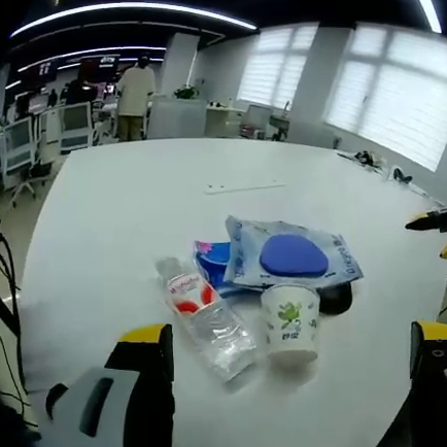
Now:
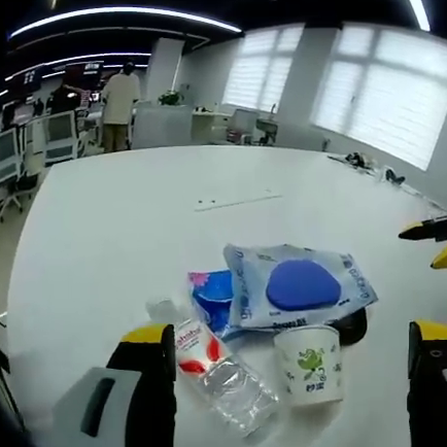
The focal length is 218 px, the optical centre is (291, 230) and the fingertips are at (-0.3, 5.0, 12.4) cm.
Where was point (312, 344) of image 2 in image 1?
[292, 299]
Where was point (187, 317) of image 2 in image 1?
[189, 272]
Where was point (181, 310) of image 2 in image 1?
[185, 266]
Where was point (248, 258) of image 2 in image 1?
[246, 228]
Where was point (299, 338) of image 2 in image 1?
[281, 293]
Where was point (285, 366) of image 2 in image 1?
[268, 318]
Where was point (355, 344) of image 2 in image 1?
[340, 315]
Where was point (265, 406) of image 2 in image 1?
[245, 349]
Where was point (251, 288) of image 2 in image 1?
[246, 253]
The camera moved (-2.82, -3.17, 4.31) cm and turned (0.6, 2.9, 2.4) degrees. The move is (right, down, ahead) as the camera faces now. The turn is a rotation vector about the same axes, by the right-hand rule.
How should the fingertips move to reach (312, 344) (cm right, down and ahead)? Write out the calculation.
Same point in image 1: (292, 299)
Lens distortion: too large to triangulate
Depth by eye ≈ 19.1 cm
Right of the camera ≈ 2.0 cm
Down from the camera ≈ 11.1 cm
Offset = (right, down, depth) - fingertips = (2.0, 11.1, 19.1) - (-0.3, 5.0, 12.4) = (2.3, 6.1, 6.7) cm
If I closed now, would that point be between the fingertips? no
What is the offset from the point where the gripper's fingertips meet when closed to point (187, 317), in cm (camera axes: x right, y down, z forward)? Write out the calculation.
Same point in image 1: (189, 272)
Lens distortion: too large to triangulate
Depth by eye ≈ 19.4 cm
Right of the camera ≈ -10.7 cm
Down from the camera ≈ 9.0 cm
Offset = (right, down, depth) - fingertips = (-10.7, 9.0, 19.4) - (-0.3, 5.0, 12.4) = (-10.4, 4.0, 7.0) cm
If I closed now, would that point be between the fingertips? no
